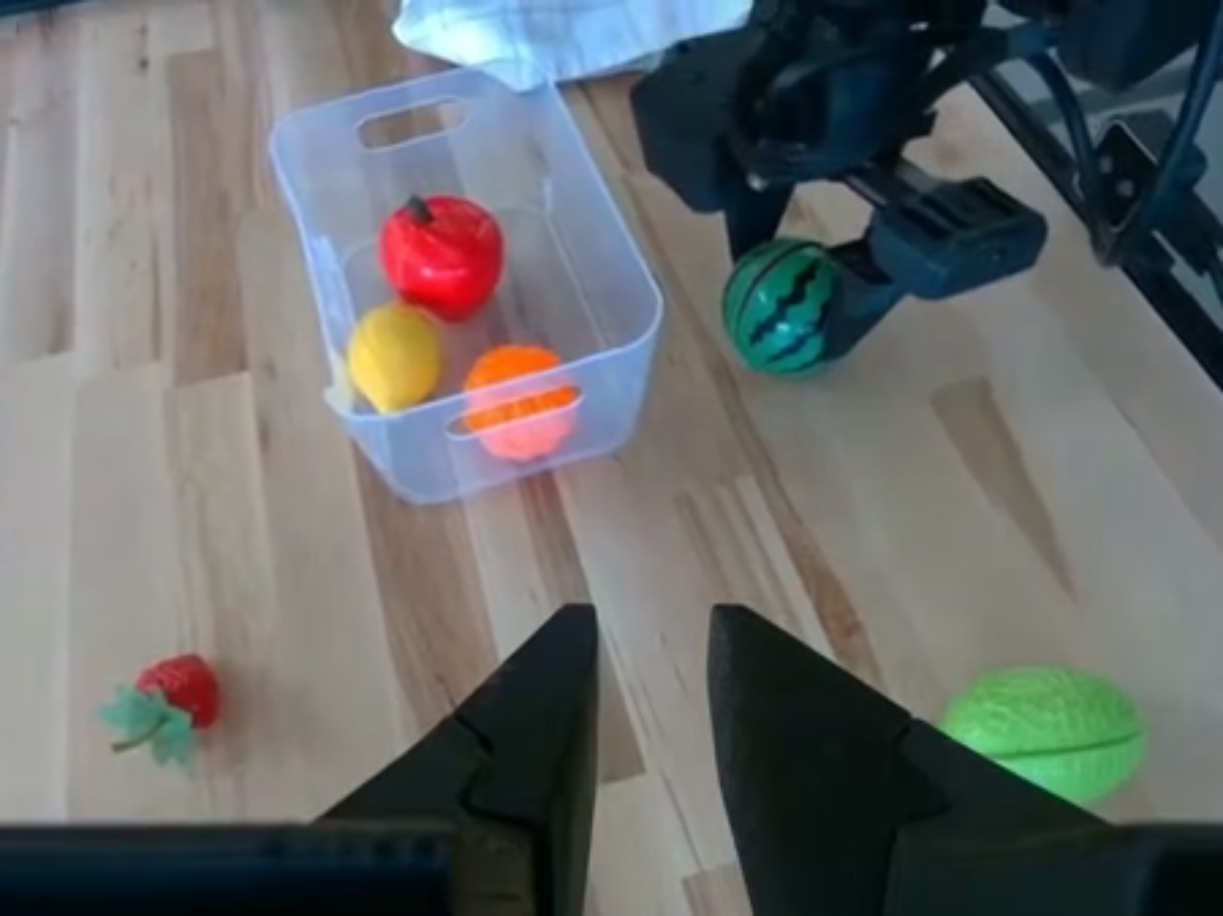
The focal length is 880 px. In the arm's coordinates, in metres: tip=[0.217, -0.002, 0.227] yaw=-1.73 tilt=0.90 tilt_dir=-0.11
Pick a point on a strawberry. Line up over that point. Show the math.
Strawberry: pixel (161, 708)
Going straight down, the gripper lands at: (660, 905)
Error right in the picture ≈ -0.186 m
Error up in the picture ≈ 0.064 m
Picture right, in the arm's axes = (cos(yaw), sin(yaw)) = (cos(-1.73), sin(-1.73)) = (-0.159, -0.987)
Picture up, in the arm's axes = (-sin(yaw), cos(yaw)) = (0.987, -0.159)
Move = error right × picture right + error up × picture up = -0.186 × (-0.159, -0.987) + 0.064 × (0.987, -0.159) = (0.093, 0.173) m
Goal = tip + move = (0.217, -0.002) + (0.093, 0.173) = (0.310, 0.171) m
Distance to move = √(0.093² + 0.173²) = 0.196 m
Lined up before moving (within 0.02 m)? 0.196 ≥ 0.02, so no
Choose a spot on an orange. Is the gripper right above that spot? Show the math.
Orange: pixel (517, 422)
Going straight down, the gripper lands at: (660, 905)
Error right in the picture ≈ -0.051 m
Error up in the picture ≈ 0.172 m
Picture right, in the arm's axes = (cos(yaw), sin(yaw)) = (cos(-1.73), sin(-1.73)) = (-0.159, -0.987)
Picture up, in the arm's axes = (-sin(yaw), cos(yaw)) = (0.987, -0.159)
Move = error right × picture right + error up × picture up = -0.051 × (-0.159, -0.987) + 0.172 × (0.987, -0.159) = (0.178, 0.023) m
Goal = tip + move = (0.217, -0.002) + (0.178, 0.023) = (0.395, 0.021) m
Distance to move = √(0.178² + 0.023²) = 0.179 m
Lined up (within 0.02 m)? 0.179 ≥ 0.02, so no
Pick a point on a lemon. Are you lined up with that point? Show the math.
Lemon: pixel (392, 349)
Going straight down, the gripper lands at: (660, 905)
Error right in the picture ≈ -0.110 m
Error up in the picture ≈ 0.217 m
Picture right, in the arm's axes = (cos(yaw), sin(yaw)) = (cos(-1.73), sin(-1.73)) = (-0.159, -0.987)
Picture up, in the arm's axes = (-sin(yaw), cos(yaw)) = (0.987, -0.159)
Move = error right × picture right + error up × picture up = -0.110 × (-0.159, -0.987) + 0.217 × (0.987, -0.159) = (0.232, 0.074) m
Goal = tip + move = (0.217, -0.002) + (0.232, 0.074) = (0.449, 0.072) m
Distance to move = √(0.232² + 0.074²) = 0.244 m
Lined up (within 0.02 m)? 0.244 ≥ 0.02, so no
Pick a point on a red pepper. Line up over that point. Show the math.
Red pepper: pixel (438, 235)
Going straight down, the gripper lands at: (660, 905)
Error right in the picture ≈ -0.092 m
Error up in the picture ≈ 0.277 m
Picture right, in the arm's axes = (cos(yaw), sin(yaw)) = (cos(-1.73), sin(-1.73)) = (-0.159, -0.987)
Picture up, in the arm's axes = (-sin(yaw), cos(yaw)) = (0.987, -0.159)
Move = error right × picture right + error up × picture up = -0.092 × (-0.159, -0.987) + 0.277 × (0.987, -0.159) = (0.288, 0.047) m
Goal = tip + move = (0.217, -0.002) + (0.288, 0.047) = (0.505, 0.045) m
Distance to move = √(0.288² + 0.047²) = 0.292 m
Lined up before moving (within 0.02 m)? 0.292 ≥ 0.02, so no
